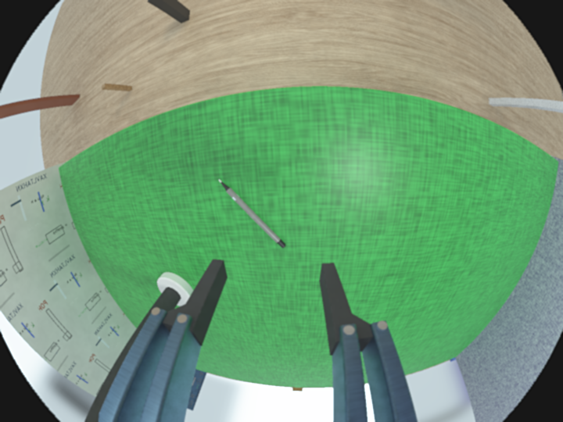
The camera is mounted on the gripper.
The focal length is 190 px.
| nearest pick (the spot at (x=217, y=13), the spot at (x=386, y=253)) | spot at (x=386, y=253) |
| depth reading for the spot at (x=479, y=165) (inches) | 7.1 |
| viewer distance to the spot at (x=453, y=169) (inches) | 7.6 |
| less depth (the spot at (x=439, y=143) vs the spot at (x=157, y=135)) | spot at (x=439, y=143) |
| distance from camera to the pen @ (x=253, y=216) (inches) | 9.9 |
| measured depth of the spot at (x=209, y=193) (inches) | 10.0 |
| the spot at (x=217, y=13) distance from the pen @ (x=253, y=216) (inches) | 55.8 |
